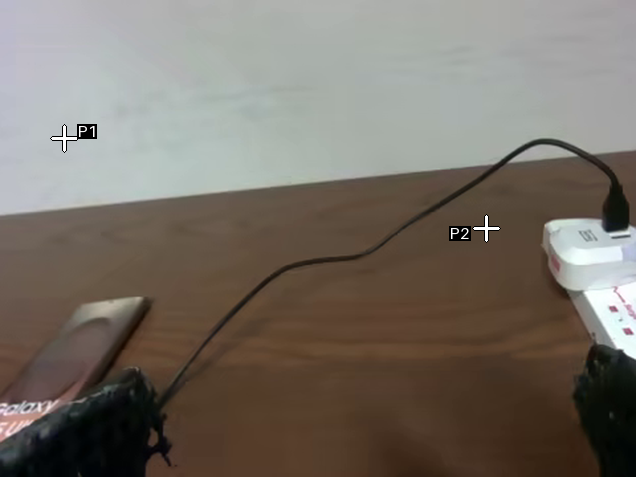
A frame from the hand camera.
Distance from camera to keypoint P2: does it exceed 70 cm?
No.
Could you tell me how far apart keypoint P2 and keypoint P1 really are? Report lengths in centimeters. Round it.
62 cm.
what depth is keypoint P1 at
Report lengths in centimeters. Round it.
67 cm.
